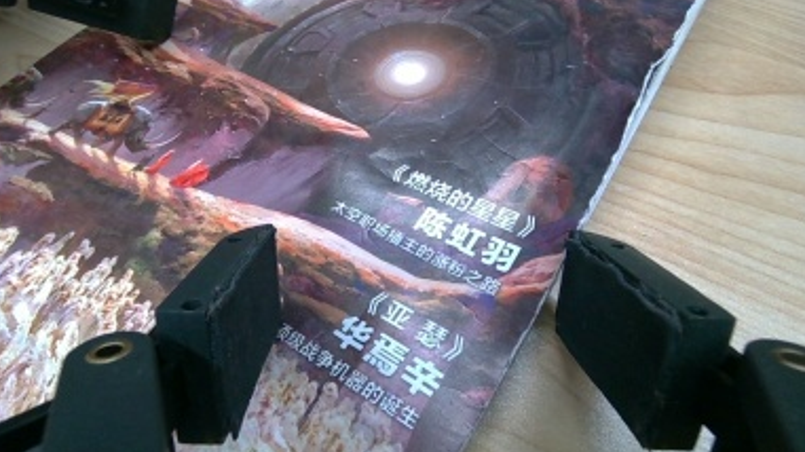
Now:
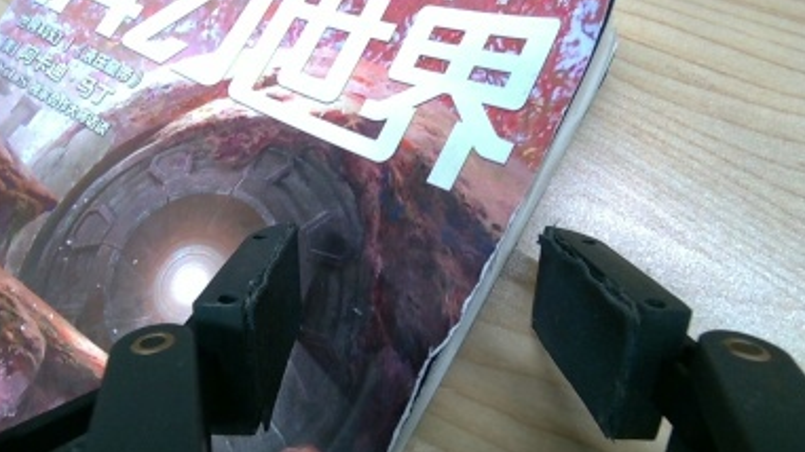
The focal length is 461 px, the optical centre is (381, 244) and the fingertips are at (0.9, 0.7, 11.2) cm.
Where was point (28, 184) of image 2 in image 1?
[249, 17]
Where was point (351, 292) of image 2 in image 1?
[562, 58]
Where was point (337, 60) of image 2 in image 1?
out of view
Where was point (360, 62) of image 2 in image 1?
out of view
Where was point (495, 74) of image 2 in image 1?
out of view
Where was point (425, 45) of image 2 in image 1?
out of view
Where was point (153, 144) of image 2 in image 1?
out of view
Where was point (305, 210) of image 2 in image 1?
[507, 23]
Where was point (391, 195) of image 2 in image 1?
[588, 0]
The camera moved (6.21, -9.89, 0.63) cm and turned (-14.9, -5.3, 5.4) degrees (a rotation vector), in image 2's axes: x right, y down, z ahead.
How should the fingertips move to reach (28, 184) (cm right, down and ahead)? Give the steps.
Same point in image 1: (249, 17)
Lens distortion: small
Corrected for the turn = (249, 17) rotated by (14.9, 5.3, -5.4) degrees = (245, -134)
Shift in y = -134 - 184 = -318 px
Pixels from centre = -134 - 244 = -378 px
Depth = (focal length * move down - pixels from centre * move ahead) / shift = (461 * (-9.89) - (-378) * 0.63) / (-318) = (-4559.29 - (-238.14)) / (-318) = -4321.15 / (-318) = 13.6 cm
Right of the camera = (x - centre x) * depth / focal length = (28 - 381) * 13.6 / 461 = -10.4 cm
Down from the camera = (y - centre y) * depth / focal length = (184 - 244) * 13.6 / 461 = -1.8 cm
Offset = (right, down, depth) - fingertips = (-10.4, -1.8, 13.6) - (0.9, 0.7, 11.2) = (-11.3, -2.5, 2.4) cm
If I closed now, would that point be between the fingertips? no
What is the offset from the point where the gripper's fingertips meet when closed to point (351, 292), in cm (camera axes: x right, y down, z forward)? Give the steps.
Same point in image 1: (562, 58)
Lens distortion: small
Corrected for the turn = (562, 58) rotated by (14.9, 5.3, -5.4) degrees = (620, -139)
Shift in y = -139 - 292 = -431 px
Pixels from centre = -139 - 244 = -383 px
Depth = (focal length * move down - pixels from centre * move ahead) / shift = (461 * (-9.89) - (-383) * 0.63) / (-431) = (-4559.29 - (-241.29)) / (-431) = -4318 / (-431) = 10.0 cm
Right of the camera = (x - centre x) * depth / focal length = (351 - 381) * 10.0 / 461 = -0.7 cm
Down from the camera = (y - centre y) * depth / focal length = (292 - 244) * 10.0 / 461 = 1.0 cm
Offset = (right, down, depth) - fingertips = (-0.7, 1.0, 10.0) - (0.9, 0.7, 11.2) = (-1.6, 0.3, -1.2) cm
If I closed now, would that point be between the fingertips? yes
